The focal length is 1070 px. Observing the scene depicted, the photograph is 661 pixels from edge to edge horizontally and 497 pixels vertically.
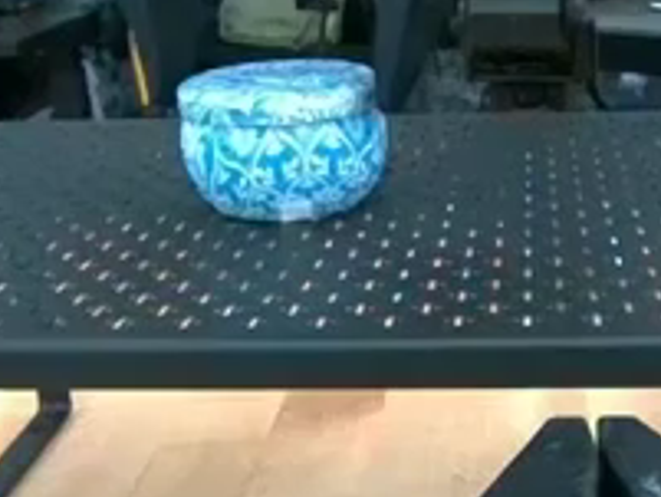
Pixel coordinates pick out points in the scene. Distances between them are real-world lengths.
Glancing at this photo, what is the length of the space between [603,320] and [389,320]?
0.169 feet

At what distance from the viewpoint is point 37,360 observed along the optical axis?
0.858ft

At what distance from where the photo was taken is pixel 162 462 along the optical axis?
47.8cm

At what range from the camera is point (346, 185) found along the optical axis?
330 millimetres

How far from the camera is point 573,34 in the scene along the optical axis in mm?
672

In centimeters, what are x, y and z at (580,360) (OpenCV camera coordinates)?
(5.8, 2.6, 24.0)

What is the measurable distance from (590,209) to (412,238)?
0.059 m

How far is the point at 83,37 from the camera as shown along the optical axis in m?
2.481

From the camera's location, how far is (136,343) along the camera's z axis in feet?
0.849

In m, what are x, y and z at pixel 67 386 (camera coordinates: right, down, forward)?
(-0.061, 0.033, 0.263)

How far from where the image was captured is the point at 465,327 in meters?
0.253

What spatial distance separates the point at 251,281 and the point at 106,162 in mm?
135

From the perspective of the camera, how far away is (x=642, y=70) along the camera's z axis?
3.610ft

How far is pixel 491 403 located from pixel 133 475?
0.541 ft

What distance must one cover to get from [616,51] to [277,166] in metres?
0.866

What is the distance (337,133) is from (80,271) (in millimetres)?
83

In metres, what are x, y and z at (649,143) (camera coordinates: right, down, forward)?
(0.120, -0.040, 0.390)

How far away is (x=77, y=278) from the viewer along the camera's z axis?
0.986 feet
